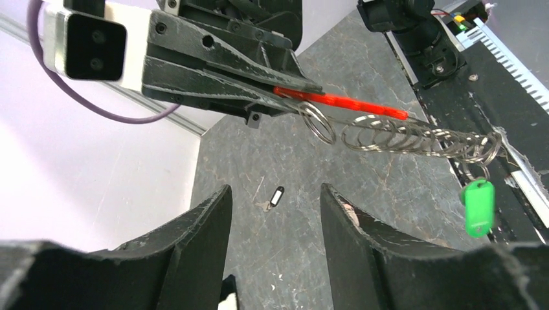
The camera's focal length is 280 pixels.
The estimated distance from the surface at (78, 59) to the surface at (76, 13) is 3 cm.
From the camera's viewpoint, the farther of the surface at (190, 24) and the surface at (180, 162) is the surface at (180, 162).
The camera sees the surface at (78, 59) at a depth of 18 cm.
